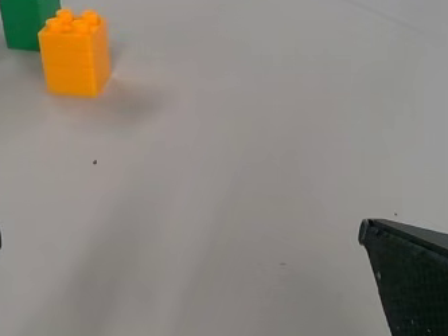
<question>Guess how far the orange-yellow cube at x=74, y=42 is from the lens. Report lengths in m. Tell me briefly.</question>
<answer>The orange-yellow cube at x=74, y=42 appears at a camera distance of 0.303 m.</answer>
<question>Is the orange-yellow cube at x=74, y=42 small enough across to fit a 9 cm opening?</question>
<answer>yes</answer>
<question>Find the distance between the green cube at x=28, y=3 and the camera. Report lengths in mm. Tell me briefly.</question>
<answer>The distance from the camera to the green cube at x=28, y=3 is 359 mm.</answer>
